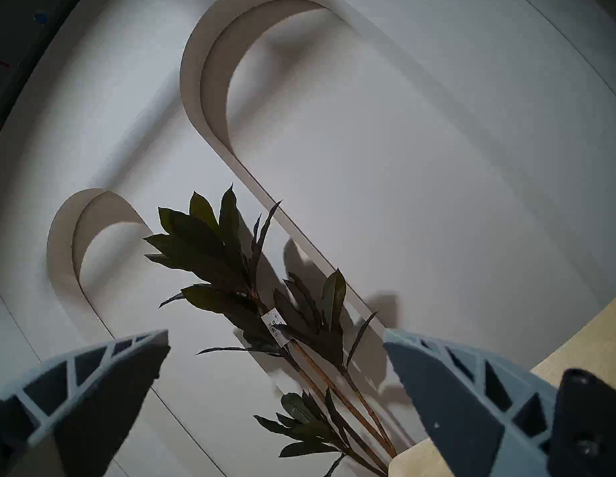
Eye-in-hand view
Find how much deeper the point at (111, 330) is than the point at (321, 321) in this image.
Roughly 0.56 metres
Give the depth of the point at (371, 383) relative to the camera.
Roughly 1.28 metres
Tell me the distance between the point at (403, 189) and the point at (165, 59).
Roughly 1.22 metres
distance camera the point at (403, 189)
Roughly 1.38 metres
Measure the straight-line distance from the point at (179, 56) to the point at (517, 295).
Roughly 1.79 metres
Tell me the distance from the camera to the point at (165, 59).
Roughly 1.36 metres
